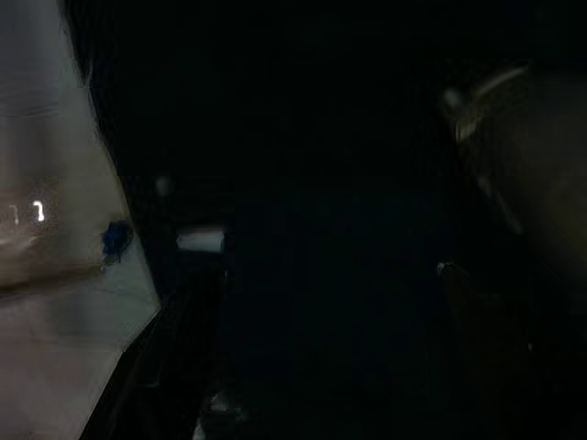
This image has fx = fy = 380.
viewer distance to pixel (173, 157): 357 mm
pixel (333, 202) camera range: 330 mm
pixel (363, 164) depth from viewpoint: 315 mm
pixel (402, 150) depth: 304 mm
